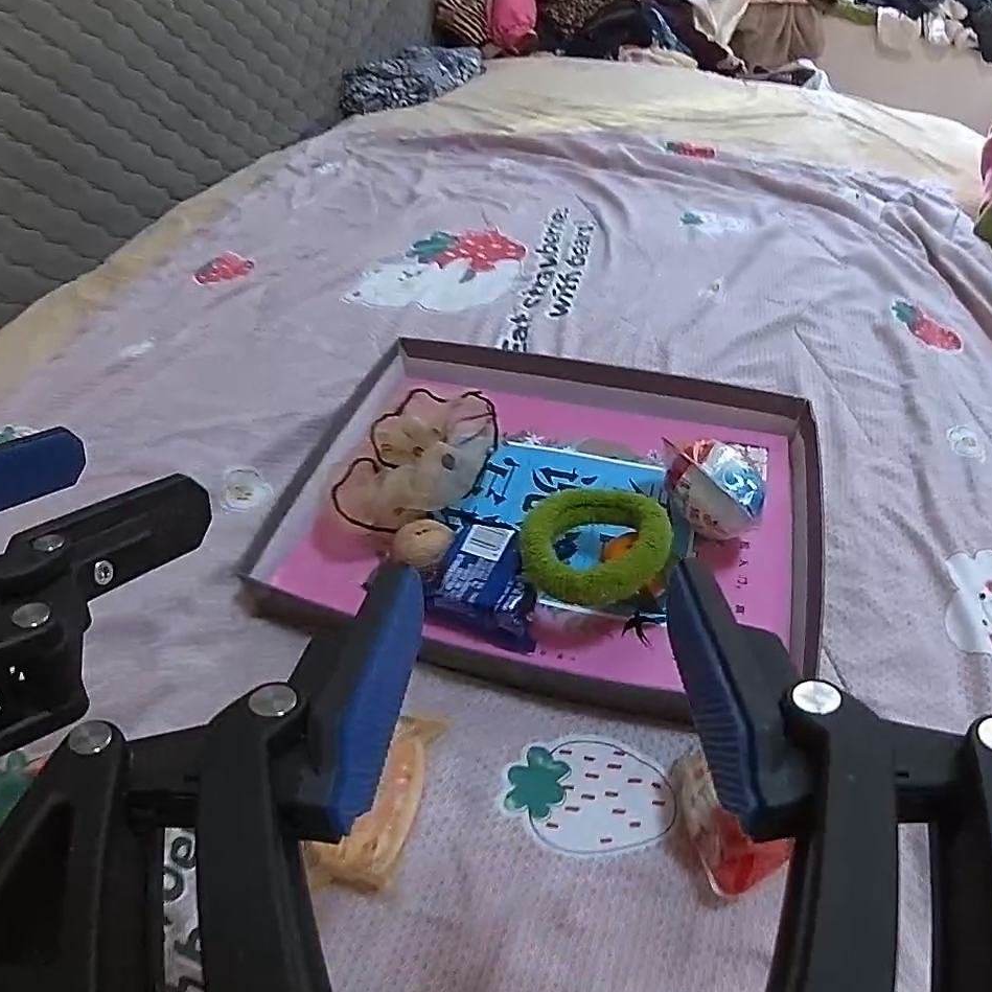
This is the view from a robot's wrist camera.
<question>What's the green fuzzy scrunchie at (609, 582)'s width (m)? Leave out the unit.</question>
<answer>0.073</answer>
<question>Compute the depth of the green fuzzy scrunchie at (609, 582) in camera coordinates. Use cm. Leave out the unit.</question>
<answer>28.4</answer>
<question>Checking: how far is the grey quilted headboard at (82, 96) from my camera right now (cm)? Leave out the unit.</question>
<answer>62.0</answer>
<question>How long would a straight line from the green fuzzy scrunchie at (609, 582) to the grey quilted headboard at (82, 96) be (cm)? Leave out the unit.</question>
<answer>89.5</answer>
